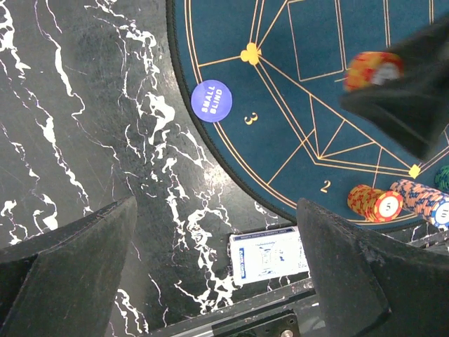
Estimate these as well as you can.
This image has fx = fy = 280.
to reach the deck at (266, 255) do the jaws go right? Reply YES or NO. YES
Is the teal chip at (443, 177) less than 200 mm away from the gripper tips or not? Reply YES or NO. NO
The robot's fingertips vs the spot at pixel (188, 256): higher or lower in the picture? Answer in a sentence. The robot's fingertips are higher in the picture.
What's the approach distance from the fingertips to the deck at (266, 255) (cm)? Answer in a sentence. The deck at (266, 255) lies ahead of the gripper tips, along the gripper axis, by 6.7 cm.
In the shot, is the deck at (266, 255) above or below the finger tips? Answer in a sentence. In the shot, the deck at (266, 255) is below the finger tips.
